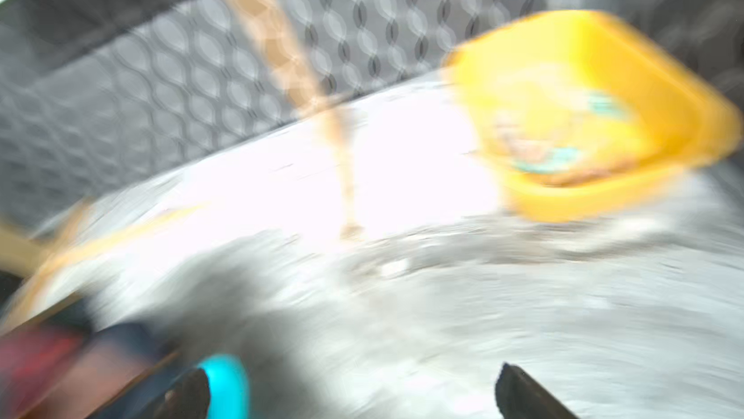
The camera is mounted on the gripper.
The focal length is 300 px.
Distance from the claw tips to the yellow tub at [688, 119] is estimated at 357 mm.
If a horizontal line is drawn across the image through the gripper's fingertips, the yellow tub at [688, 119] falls above it.
